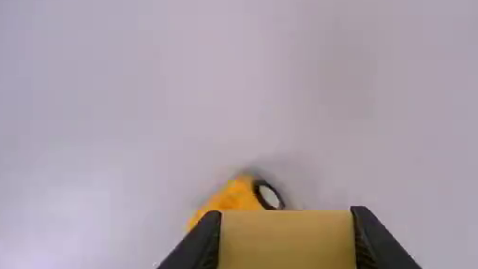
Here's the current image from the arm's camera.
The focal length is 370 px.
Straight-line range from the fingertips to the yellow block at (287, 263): 13 millimetres.
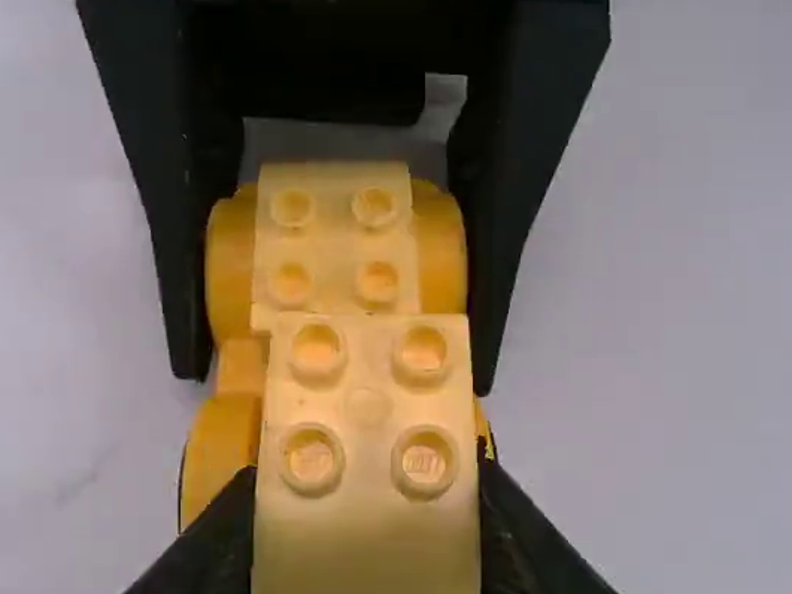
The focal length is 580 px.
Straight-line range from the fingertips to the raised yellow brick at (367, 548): 16 millimetres.
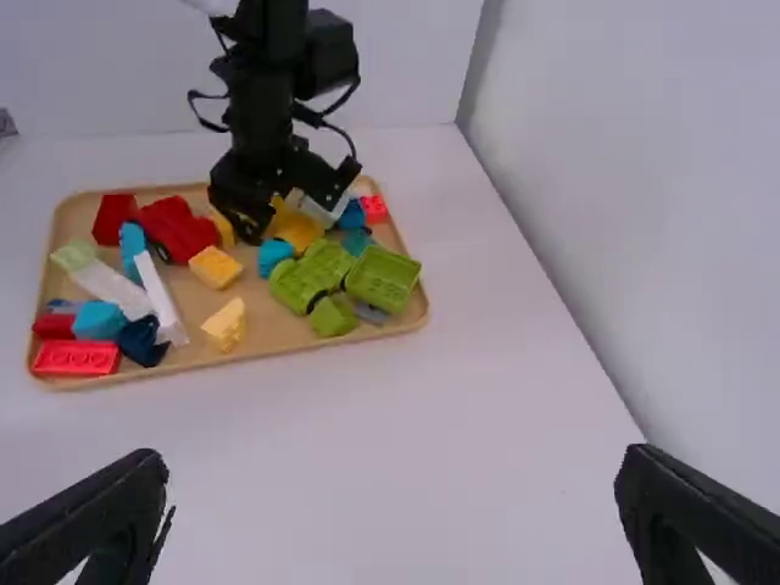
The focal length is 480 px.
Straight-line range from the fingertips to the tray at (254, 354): 383 millimetres.
